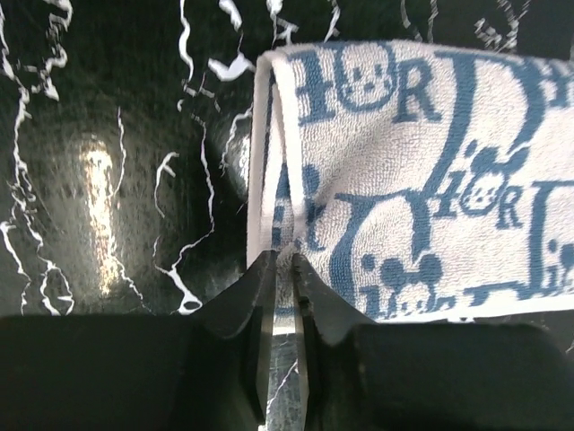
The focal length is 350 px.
| camera depth of the spot at (142, 222) | 14.8 centimetres |
| measured depth of the spot at (87, 299) | 15.1 centimetres |
| the spot at (87, 299) ↔ the spot at (375, 204) distance | 13.1 centimetres |
| the spot at (142, 222) → the spot at (172, 164) length | 2.8 centimetres |
| sensor-to-spot at (375, 204) distance | 15.0 centimetres |
